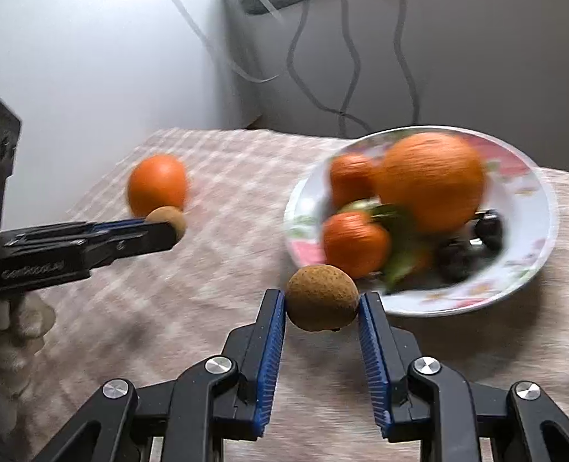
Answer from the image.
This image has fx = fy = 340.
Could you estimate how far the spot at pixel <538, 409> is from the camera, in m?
0.052
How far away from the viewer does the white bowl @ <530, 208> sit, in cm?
17.5
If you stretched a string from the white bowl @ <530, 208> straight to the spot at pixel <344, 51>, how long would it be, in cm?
47.5
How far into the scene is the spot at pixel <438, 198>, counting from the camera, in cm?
17.2
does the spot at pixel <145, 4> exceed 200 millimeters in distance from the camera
yes
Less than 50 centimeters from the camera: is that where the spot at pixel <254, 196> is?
yes
